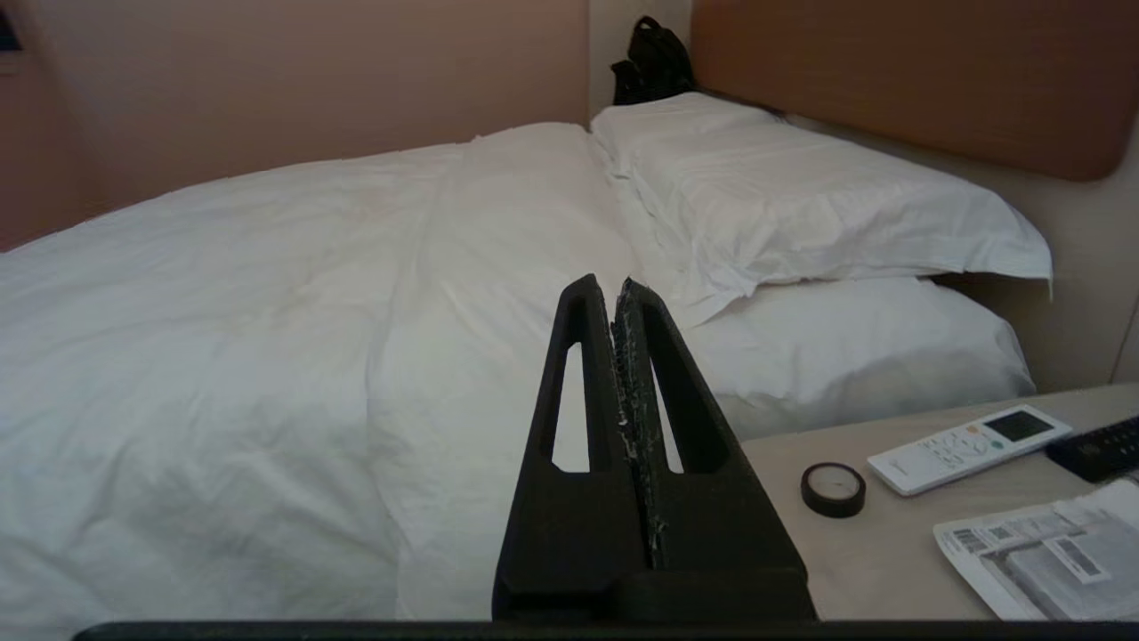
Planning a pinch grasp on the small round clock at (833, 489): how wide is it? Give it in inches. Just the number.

2

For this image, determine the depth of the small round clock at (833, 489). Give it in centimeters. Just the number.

53

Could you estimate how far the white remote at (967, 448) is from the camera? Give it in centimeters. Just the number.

54

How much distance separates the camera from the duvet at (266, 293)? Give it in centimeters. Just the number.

90

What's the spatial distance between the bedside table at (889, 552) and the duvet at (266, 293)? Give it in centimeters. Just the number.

89

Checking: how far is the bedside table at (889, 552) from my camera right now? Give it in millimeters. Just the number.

477

